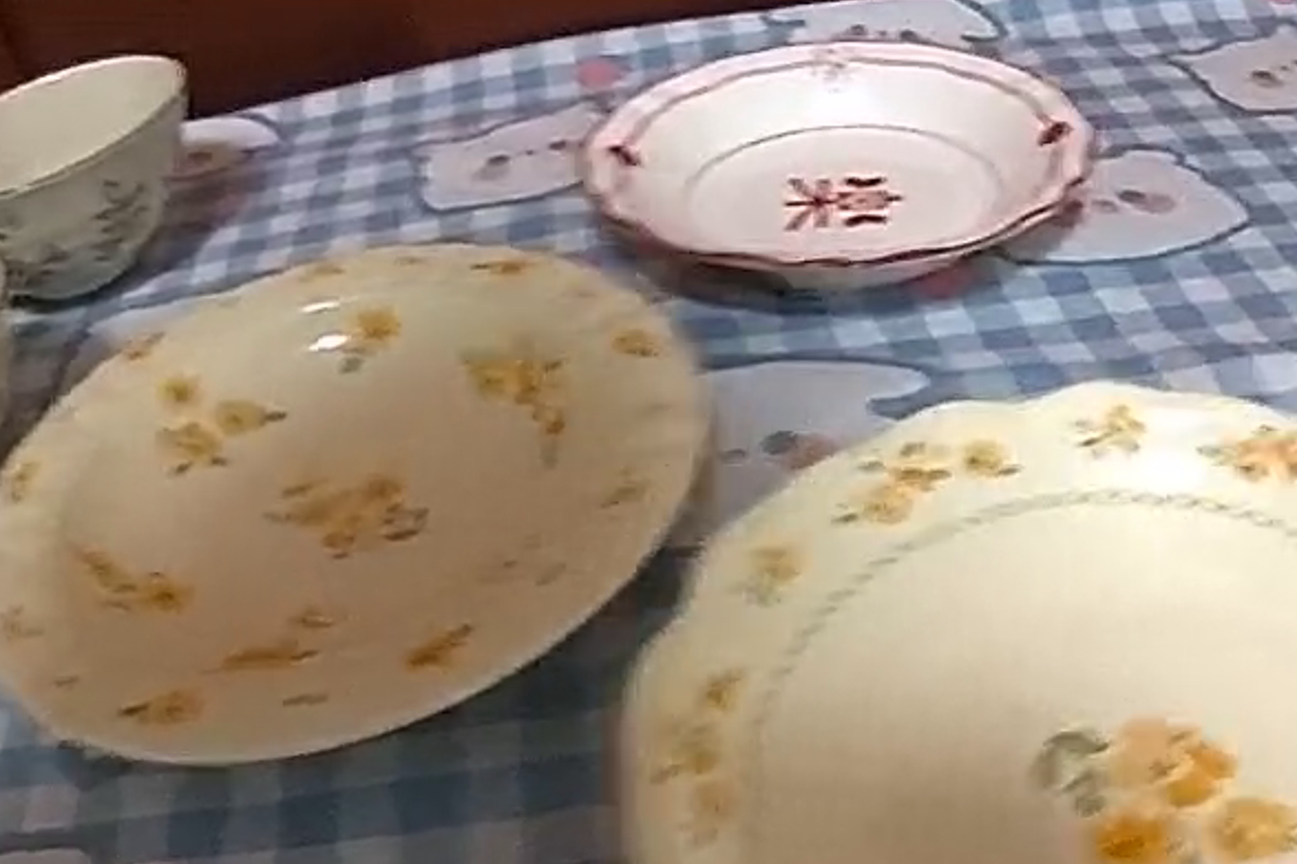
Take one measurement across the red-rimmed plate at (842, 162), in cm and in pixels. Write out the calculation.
Real size ≈ 17.2 cm
Edges: (584, 166), (1088, 166)
Apparent size = 1088 − 584 = 504 px
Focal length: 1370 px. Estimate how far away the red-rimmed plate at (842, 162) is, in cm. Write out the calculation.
Distance from the camera = focal length × real size / apparent size = 1370 × 17.2 / 504 = 46.8 cm
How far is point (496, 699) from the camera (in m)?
0.32
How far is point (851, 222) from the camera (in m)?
0.47
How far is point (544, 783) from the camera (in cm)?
30.1
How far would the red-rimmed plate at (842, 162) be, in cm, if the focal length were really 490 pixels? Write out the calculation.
Distance from the camera = focal length × real size / apparent size = 490 × 17.2 / 504 = 16.7 cm
